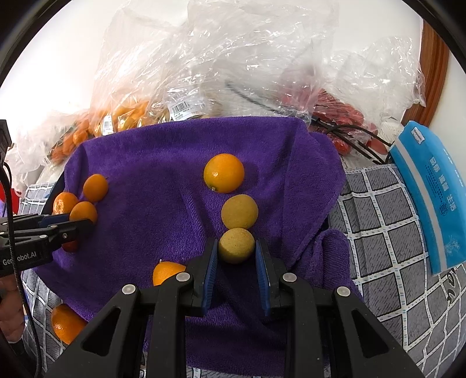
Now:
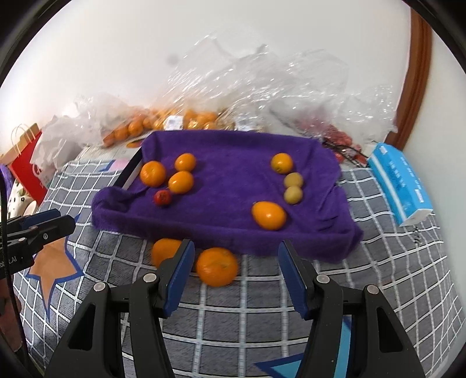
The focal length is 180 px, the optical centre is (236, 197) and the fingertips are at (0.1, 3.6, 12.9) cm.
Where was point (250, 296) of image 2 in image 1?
out of view
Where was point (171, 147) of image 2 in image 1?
[97, 162]
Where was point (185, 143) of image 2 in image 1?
[110, 154]
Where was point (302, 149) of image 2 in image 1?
[271, 138]
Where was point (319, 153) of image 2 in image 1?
[301, 145]
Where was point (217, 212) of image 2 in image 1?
[110, 276]
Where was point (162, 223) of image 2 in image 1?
[56, 283]
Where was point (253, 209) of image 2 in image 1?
[153, 276]
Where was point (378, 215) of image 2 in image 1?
[405, 266]
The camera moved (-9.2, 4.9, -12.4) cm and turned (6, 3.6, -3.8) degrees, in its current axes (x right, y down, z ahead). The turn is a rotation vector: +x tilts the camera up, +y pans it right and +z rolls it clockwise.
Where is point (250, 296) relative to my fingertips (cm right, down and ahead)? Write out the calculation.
Match in image 1: out of view, so can't triangulate
Depth ≈ 16.8 cm
Right of the camera ≈ 1.5 cm
Down from the camera ≈ 10.4 cm
Offset = (right, down, depth) - fingertips = (1.5, 10.4, 16.8) - (0.1, 3.6, 12.9) = (1.4, 6.8, 3.9) cm
If I closed now, would that point be between the fingertips? no
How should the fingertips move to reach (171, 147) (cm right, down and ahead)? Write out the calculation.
Match in image 1: (97, 162)
Lens distortion: too large to triangulate
Depth ≈ 31.9 cm
Right of the camera ≈ -12.4 cm
Down from the camera ≈ -9.6 cm
Offset = (right, down, depth) - fingertips = (-12.4, -9.6, 31.9) - (0.1, 3.6, 12.9) = (-12.5, -13.2, 19.0) cm
If I closed now, would that point be between the fingertips? no
